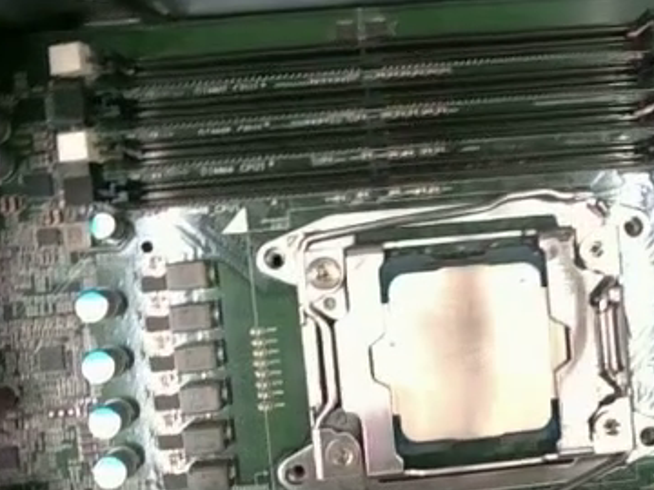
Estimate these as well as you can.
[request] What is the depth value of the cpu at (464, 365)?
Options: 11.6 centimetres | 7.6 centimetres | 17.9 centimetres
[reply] 17.9 centimetres
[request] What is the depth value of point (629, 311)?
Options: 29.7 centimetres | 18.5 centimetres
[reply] 18.5 centimetres
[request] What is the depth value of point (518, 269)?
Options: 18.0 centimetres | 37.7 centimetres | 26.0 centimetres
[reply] 18.0 centimetres
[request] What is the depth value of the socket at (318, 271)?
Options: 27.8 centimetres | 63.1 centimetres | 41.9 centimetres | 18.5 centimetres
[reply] 18.5 centimetres
